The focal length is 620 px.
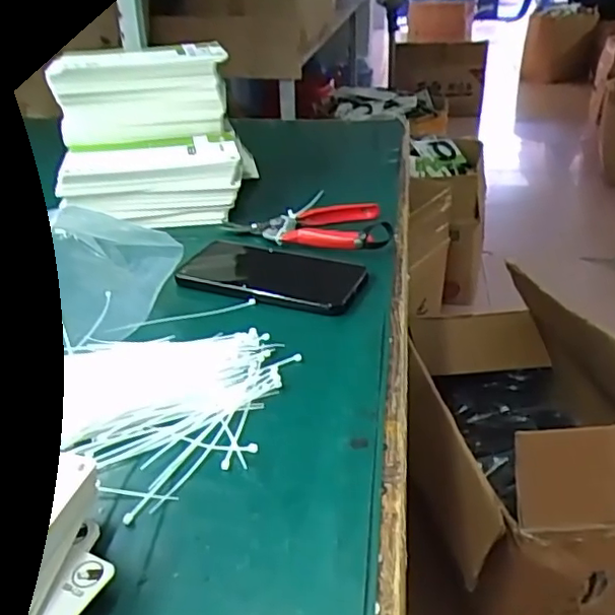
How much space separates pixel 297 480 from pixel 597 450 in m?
0.659

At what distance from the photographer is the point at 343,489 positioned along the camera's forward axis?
0.335 m

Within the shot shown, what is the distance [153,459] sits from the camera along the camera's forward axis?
360mm

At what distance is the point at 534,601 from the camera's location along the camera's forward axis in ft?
3.049

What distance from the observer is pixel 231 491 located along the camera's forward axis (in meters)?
0.337

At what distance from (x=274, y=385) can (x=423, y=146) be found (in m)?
1.467

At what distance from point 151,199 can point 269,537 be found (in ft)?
1.359

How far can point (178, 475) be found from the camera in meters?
0.349

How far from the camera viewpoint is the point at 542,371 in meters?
1.344

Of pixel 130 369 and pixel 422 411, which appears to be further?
pixel 422 411

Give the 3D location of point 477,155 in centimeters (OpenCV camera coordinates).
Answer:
(55.5, -49.5, 201.8)

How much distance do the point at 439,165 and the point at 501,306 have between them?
0.541 metres

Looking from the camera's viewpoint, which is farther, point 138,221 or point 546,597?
point 546,597

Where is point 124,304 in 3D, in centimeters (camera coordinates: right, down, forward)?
(-14.9, -0.2, 50.3)

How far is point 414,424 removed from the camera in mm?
1044

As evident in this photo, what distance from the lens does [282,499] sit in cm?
33.0

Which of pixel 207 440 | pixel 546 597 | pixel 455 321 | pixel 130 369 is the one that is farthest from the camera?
pixel 455 321

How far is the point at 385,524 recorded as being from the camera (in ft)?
1.037

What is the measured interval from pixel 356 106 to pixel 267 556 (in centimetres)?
199.5

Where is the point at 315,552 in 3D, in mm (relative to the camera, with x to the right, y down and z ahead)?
(4, 120, 302)

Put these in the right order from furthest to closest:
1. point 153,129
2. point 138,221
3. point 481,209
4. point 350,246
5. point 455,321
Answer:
point 481,209, point 455,321, point 153,129, point 138,221, point 350,246

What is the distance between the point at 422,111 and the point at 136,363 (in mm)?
1946

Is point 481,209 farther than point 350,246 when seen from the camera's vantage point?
Yes
